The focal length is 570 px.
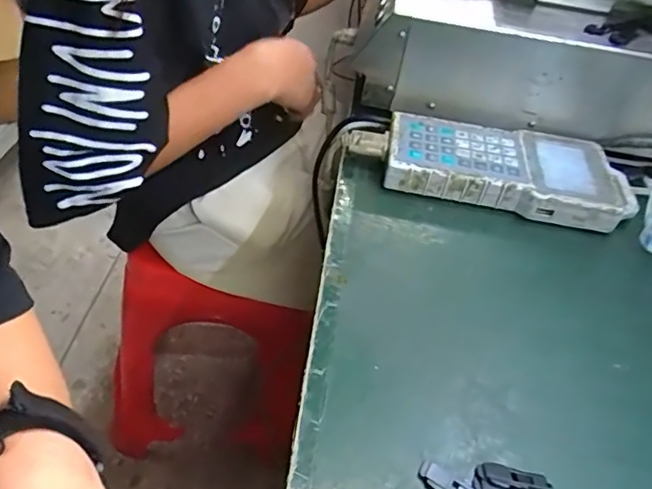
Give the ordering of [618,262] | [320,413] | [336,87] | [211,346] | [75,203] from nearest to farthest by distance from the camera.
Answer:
[320,413] → [618,262] → [75,203] → [336,87] → [211,346]

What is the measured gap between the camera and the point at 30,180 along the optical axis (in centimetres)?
52.2

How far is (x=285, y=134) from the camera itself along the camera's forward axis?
763mm

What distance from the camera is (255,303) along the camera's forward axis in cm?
77.7

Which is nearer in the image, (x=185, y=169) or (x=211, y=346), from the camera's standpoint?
(x=185, y=169)

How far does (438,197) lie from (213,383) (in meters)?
0.77

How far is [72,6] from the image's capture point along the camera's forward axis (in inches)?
18.29

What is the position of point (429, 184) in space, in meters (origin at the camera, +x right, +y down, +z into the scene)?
(0.090, -0.052, 0.498)

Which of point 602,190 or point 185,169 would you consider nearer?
point 602,190

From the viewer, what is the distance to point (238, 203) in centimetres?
67.8

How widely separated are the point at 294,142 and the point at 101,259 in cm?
76.5

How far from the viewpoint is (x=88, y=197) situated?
1.750 ft

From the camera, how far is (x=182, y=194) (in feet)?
2.39

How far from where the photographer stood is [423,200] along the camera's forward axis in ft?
1.66

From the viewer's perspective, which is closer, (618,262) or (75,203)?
(618,262)

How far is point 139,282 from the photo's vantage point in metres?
0.81

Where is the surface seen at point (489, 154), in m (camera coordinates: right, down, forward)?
(0.148, -0.082, 0.524)

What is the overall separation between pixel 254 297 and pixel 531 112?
41.5 centimetres

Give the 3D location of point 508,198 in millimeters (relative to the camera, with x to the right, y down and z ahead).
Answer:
(157, -40, 497)

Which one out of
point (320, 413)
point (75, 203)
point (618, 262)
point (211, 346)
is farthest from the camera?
point (211, 346)

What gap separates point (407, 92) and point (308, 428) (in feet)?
1.26

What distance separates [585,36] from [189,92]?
37.0cm

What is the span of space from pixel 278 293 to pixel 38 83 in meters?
0.40
